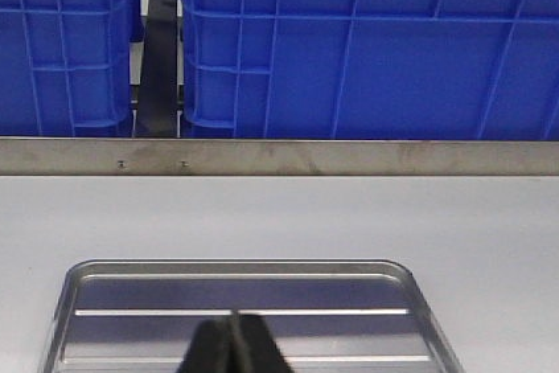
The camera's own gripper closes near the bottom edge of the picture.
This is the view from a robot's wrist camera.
The horizontal offset in the image from the tool tip to the silver-grey tray near (353,326) is 3.2 in to the right.
The camera sees the silver-grey tray near (353,326) at a depth of 16.0 in.
